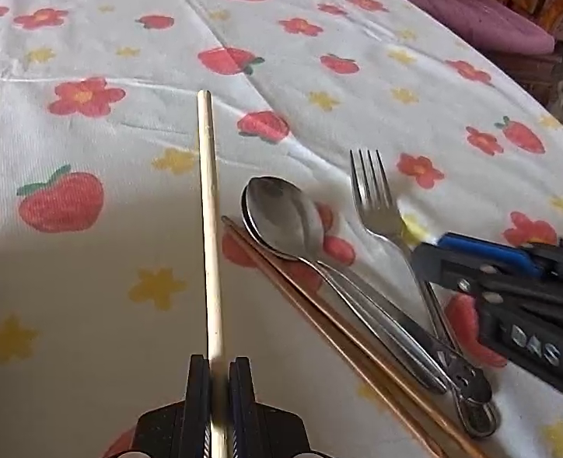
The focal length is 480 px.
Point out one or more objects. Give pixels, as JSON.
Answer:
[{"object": "pale wooden chopstick", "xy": [211, 222]}]

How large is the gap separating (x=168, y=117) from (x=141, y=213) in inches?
3.63

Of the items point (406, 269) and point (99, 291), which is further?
point (406, 269)

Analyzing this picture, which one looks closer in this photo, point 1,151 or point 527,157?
point 1,151

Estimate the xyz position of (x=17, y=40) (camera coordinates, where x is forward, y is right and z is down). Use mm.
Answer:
(363, -234, -177)

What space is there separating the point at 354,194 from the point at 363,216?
0.02m

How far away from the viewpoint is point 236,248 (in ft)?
0.80

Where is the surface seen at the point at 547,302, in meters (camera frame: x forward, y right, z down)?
(0.158, 0.100, 0.026)

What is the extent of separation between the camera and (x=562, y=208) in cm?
33.5

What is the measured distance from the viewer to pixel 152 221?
246 mm

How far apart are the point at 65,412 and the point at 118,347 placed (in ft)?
0.12

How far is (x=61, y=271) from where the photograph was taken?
21.3 cm

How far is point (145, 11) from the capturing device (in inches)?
16.99

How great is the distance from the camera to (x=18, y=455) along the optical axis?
0.15 m

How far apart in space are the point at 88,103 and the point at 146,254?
145mm

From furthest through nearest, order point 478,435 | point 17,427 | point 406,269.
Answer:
point 406,269
point 478,435
point 17,427

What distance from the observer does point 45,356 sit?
0.598ft

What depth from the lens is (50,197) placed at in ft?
0.80
